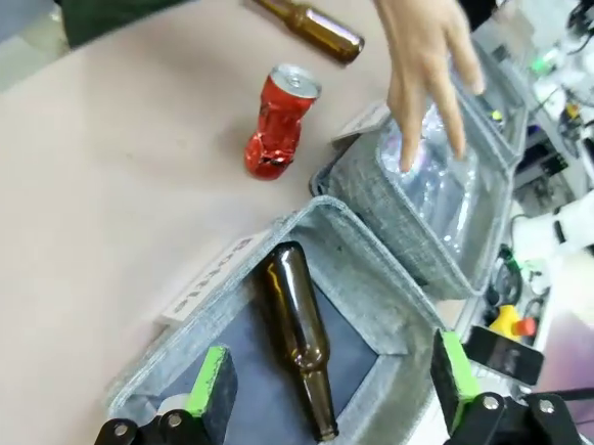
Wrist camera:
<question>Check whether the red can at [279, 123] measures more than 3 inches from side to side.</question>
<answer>no</answer>
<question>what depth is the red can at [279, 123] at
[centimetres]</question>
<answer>33.9 centimetres</answer>
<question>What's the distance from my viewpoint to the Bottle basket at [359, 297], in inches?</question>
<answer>15.9 inches</answer>
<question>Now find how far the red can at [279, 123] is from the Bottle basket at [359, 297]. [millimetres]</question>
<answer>206 millimetres</answer>
